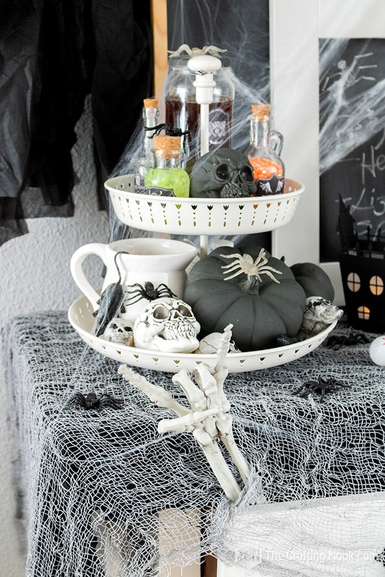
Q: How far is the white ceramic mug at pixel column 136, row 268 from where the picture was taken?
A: 1133 mm
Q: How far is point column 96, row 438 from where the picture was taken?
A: 1003 mm
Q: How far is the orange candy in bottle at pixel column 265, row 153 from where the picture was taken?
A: 1169 mm
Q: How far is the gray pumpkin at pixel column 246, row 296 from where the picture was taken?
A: 1092 mm
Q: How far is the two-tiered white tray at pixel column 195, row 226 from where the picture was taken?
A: 1102 mm
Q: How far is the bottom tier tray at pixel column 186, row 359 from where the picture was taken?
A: 1051 mm
